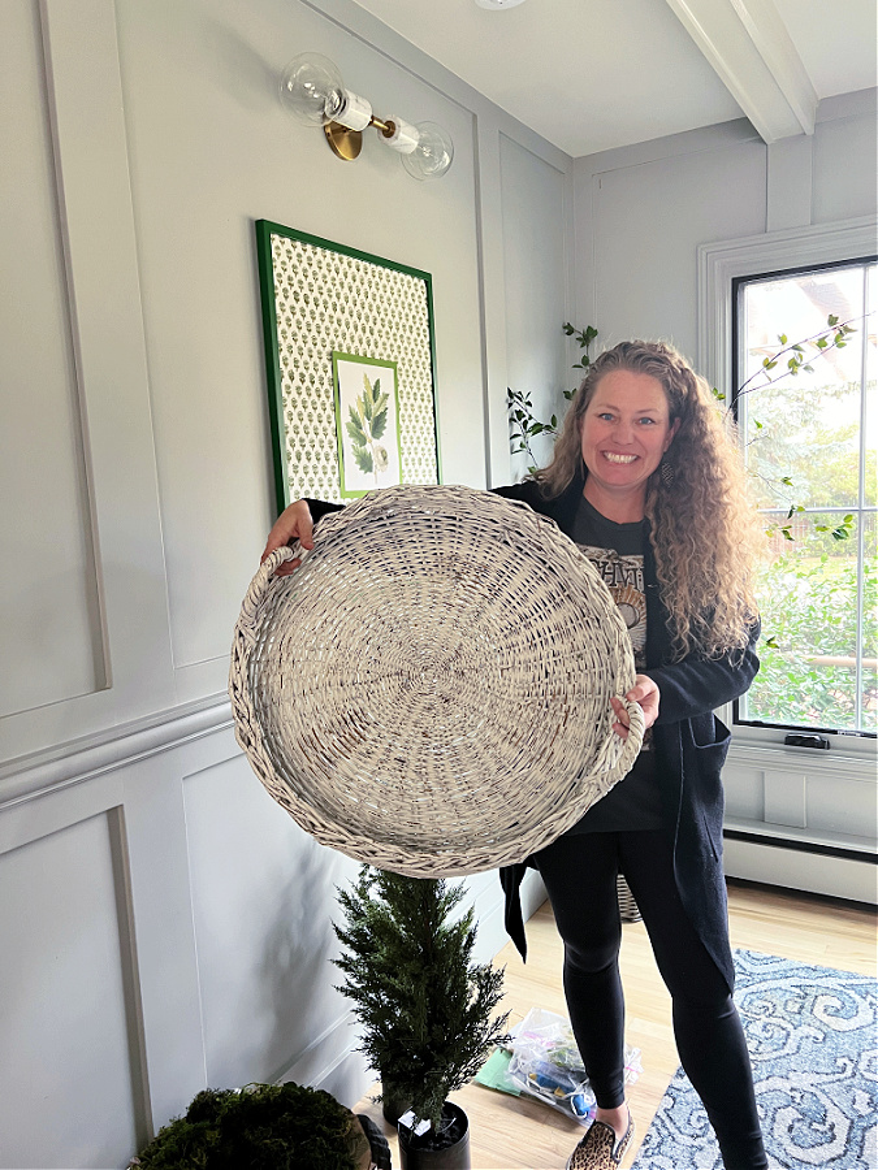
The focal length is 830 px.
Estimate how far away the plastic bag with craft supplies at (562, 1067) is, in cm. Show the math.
Opposite edges: (511, 1029), (633, 1083)
Actual size ≈ 30.9 cm
Apparent size = sqrt((633 - 511)^2 + (1083 - 1029)^2) = 133 px
Distance = focal length * actual size / apparent size = 830 * 30.9 / 133 = 192.8 cm
